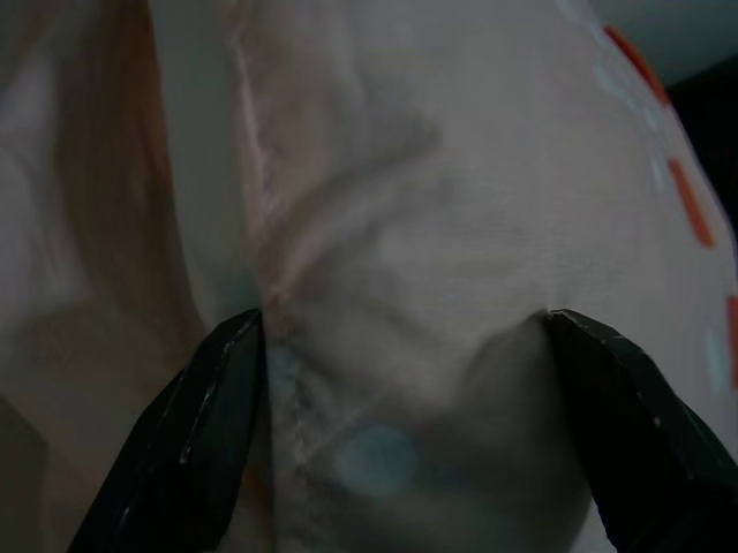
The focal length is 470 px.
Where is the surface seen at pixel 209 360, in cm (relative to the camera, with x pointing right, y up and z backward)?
(-2.8, -1.4, -8.2)

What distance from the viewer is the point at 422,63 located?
102 millimetres

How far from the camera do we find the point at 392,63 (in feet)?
0.327

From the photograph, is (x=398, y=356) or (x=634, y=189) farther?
(x=634, y=189)

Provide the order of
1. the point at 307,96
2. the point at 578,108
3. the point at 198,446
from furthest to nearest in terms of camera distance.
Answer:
1. the point at 578,108
2. the point at 307,96
3. the point at 198,446

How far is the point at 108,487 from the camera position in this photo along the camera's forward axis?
0.212 ft

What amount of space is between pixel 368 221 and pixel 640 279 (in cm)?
8.3

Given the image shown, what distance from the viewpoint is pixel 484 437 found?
0.309 feet

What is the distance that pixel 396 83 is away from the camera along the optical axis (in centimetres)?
9.8

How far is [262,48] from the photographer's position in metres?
0.098

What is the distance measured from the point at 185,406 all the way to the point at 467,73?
0.090 metres

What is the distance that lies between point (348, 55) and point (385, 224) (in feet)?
0.120

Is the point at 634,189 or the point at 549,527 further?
the point at 634,189

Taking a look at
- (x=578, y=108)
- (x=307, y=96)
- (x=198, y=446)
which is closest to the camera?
(x=198, y=446)

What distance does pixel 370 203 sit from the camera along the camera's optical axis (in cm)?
9.6

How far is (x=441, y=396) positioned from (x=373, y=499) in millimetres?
23

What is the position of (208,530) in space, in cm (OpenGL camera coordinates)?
(-2.7, -4.1, -7.7)

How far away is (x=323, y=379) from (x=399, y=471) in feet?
0.075

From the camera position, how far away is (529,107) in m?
0.116

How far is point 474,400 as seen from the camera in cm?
9.4

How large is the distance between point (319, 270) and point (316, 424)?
0.030 m

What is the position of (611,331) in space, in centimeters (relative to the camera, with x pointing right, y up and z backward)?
(4.6, -1.0, -9.0)

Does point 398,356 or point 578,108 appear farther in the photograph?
point 578,108
